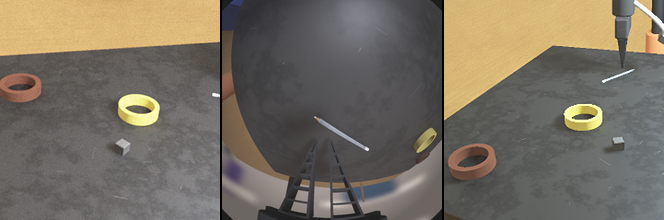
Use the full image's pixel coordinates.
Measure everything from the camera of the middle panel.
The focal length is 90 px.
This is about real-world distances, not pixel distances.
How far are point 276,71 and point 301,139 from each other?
12.5 centimetres

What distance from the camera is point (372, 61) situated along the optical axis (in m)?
0.090

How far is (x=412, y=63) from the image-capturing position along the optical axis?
3.32 inches

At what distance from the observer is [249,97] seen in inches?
4.42

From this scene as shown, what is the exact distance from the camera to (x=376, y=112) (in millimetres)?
129

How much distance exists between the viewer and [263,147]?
7.57 inches

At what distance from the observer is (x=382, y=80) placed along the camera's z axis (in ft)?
0.337

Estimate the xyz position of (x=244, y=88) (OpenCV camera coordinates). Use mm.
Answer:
(-149, -37, 102)

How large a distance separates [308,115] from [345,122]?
5.6cm

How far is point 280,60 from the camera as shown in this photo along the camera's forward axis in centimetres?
8.8

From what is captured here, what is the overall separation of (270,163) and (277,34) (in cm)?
39.7

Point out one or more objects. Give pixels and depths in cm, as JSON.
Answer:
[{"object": "pencil", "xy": [340, 133], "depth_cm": 14.3}]

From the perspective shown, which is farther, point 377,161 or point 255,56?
point 377,161

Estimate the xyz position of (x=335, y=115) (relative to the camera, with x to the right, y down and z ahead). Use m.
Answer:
(0.004, 0.008, 0.131)

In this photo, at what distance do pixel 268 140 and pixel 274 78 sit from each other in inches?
6.02

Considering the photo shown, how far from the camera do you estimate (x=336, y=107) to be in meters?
0.124

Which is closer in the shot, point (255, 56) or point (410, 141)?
point (255, 56)

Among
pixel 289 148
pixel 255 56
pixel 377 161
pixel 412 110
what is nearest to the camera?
pixel 255 56
